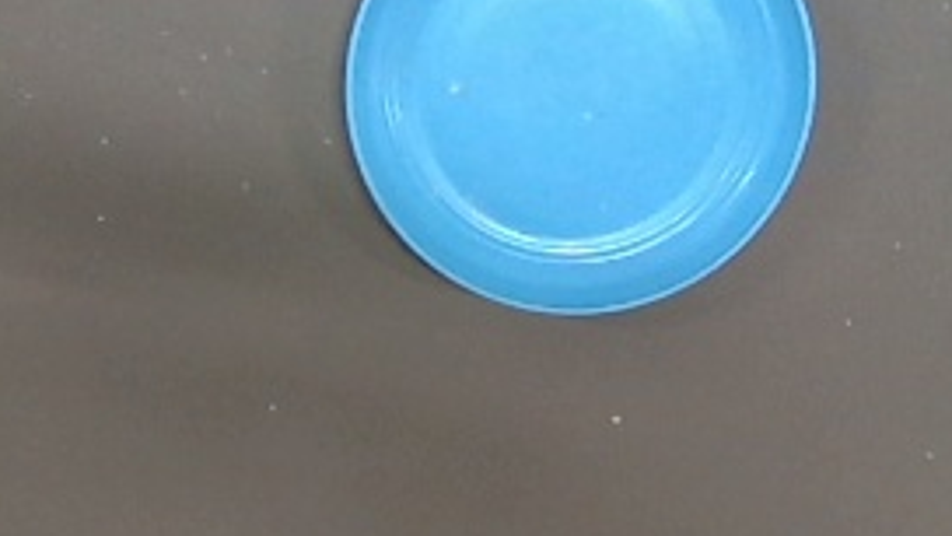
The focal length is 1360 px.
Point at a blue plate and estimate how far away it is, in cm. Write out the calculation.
Pixel: (579, 43)
Endpoints: (348, 84), (813, 84)
Apparent size = 813 - 348 = 465 px
Physical size ≈ 19.8 cm
Depth = focal length · physical size / apparent size = 1360 · 19.8 / 465 = 57.9 cm
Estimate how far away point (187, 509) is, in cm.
65.3
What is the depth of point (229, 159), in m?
0.61
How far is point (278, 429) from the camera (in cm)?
64.2
